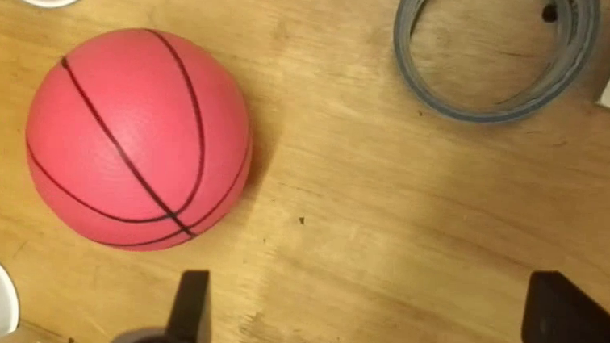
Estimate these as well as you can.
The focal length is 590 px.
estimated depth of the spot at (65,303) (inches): 16.1
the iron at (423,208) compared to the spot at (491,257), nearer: not in frame
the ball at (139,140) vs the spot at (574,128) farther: spot at (574,128)
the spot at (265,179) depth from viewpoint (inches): 14.6
